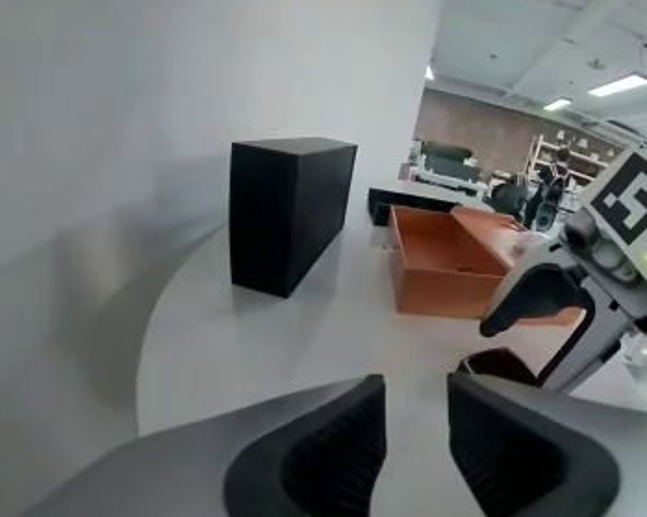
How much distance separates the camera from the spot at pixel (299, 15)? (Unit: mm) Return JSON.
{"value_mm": 451}
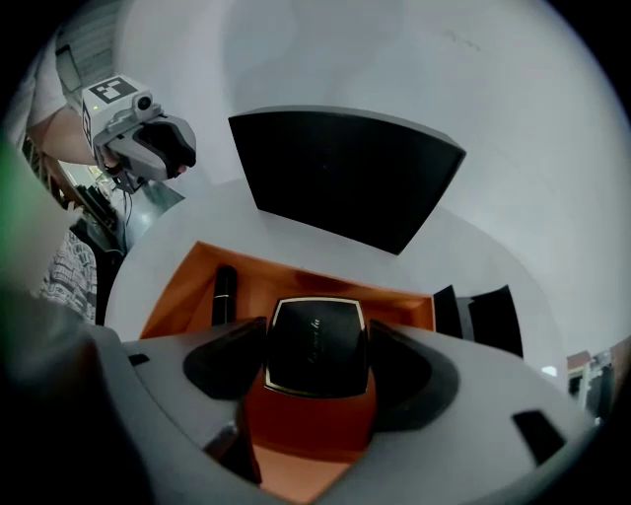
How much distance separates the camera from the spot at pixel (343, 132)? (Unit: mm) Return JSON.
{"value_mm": 105}
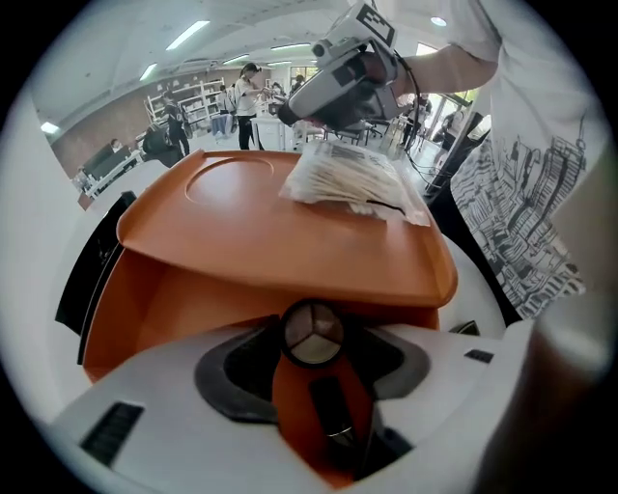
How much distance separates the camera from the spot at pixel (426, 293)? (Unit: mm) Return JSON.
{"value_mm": 65}
